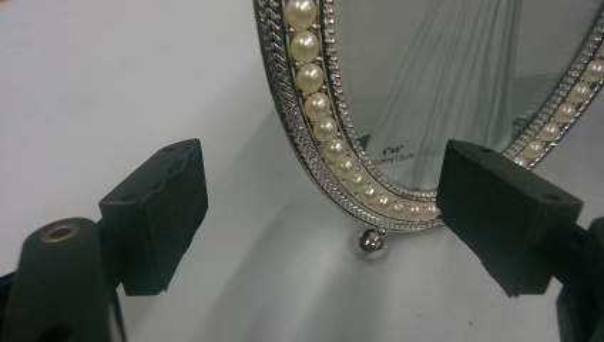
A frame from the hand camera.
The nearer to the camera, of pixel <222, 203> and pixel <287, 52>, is pixel <287, 52>.
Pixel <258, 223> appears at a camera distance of 14cm.
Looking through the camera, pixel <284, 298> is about 12cm away.
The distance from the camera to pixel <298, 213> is 14cm.
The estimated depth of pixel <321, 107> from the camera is 8cm.
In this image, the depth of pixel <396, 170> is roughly 10cm.
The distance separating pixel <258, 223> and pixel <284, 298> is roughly 3cm.
